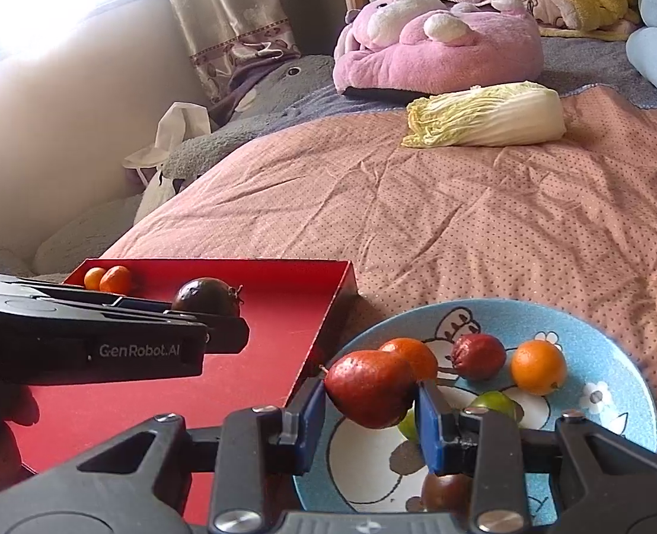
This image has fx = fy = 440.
Q1. Does point (595, 291) appear closer to the camera than point (436, 131) in this picture? Write 1 for yes and 0 for no.
A1. 1

Q2. So how far away from us is point (547, 428) in this picture? Measure in centimeters. Digits only.
A2. 22.4

Q3. Is point (47, 196) less than 93 cm out from the lens? Write 1 for yes and 0 for no.
A3. 0

Q4. Give me the range from the camera to point (130, 385). Measure in centimeters. Digits only.
A4. 33.7

Q5. Give me the depth of point (529, 362). Measure in centimeters. Digits only.
A5. 23.7

Q6. Point (426, 134) — depth? Measure in centimeters. Digits only.
A6. 54.8

